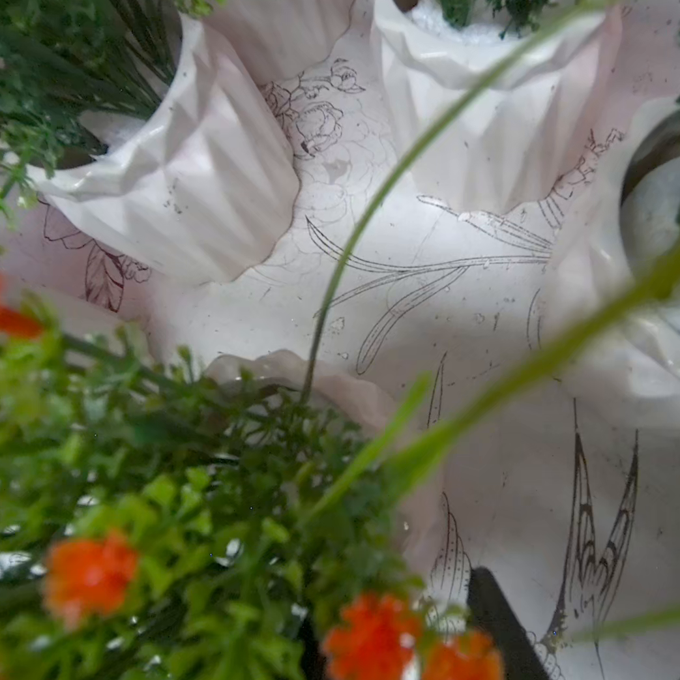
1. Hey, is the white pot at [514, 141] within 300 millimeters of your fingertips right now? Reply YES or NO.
YES
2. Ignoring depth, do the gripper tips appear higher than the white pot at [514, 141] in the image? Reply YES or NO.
NO
